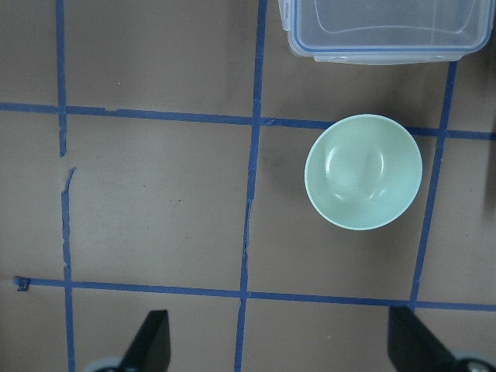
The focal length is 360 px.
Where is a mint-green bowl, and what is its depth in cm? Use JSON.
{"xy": [364, 163], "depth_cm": 46.3}
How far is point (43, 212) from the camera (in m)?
0.483
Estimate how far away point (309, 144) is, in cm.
46.5
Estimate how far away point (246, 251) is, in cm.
49.4
